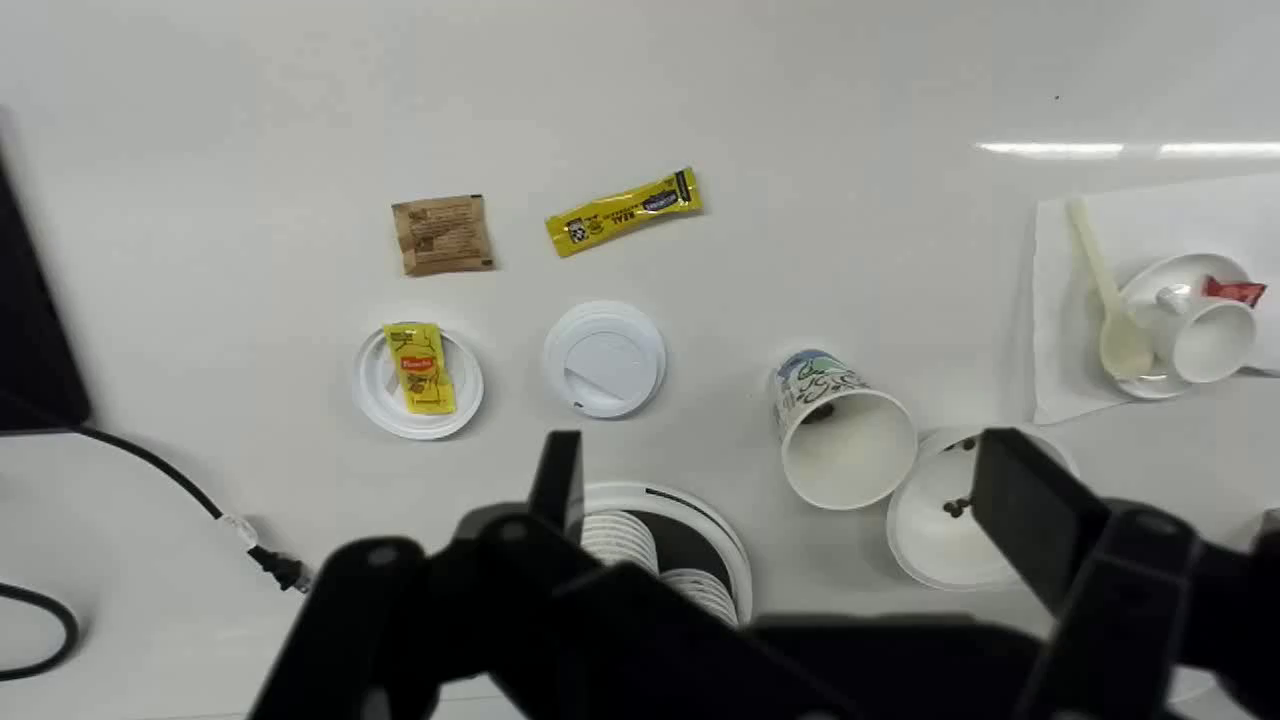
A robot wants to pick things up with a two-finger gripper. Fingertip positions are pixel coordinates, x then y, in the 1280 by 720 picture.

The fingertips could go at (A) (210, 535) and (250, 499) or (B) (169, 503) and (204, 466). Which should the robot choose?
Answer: A

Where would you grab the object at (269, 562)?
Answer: [[244, 552], [273, 523]]

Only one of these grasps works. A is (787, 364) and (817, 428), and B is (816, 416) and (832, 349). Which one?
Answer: A

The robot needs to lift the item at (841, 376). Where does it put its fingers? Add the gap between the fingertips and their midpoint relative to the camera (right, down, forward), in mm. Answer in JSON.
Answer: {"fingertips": [[811, 347], [826, 416]], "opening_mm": 54, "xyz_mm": [118, 13, 497]}

